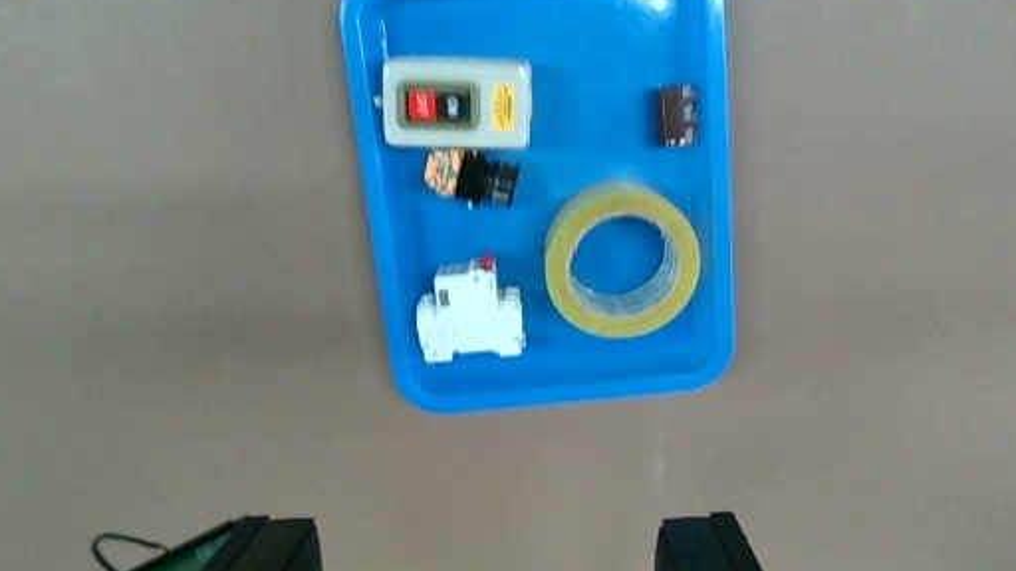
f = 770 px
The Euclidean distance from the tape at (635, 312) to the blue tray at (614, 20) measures 0.215 meters.
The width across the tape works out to 0.111 meters.
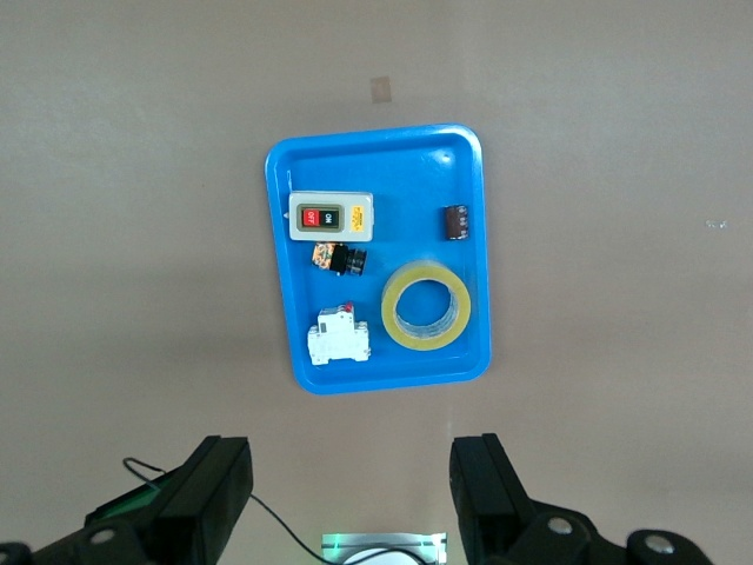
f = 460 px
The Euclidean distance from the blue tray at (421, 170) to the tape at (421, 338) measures 0.216 meters.
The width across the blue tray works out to 0.262 meters.
